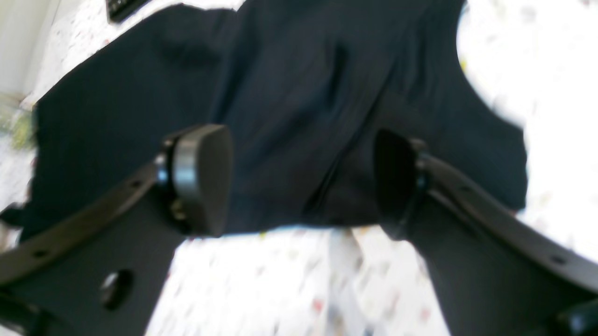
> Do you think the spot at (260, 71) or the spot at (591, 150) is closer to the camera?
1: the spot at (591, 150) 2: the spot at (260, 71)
1
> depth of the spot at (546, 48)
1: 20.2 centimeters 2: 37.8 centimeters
1
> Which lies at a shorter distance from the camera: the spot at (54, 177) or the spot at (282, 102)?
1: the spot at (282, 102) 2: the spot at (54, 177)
1
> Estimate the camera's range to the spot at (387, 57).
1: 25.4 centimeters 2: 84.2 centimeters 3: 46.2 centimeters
1
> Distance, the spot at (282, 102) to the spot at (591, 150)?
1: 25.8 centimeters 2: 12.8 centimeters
1
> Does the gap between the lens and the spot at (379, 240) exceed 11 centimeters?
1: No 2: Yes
2
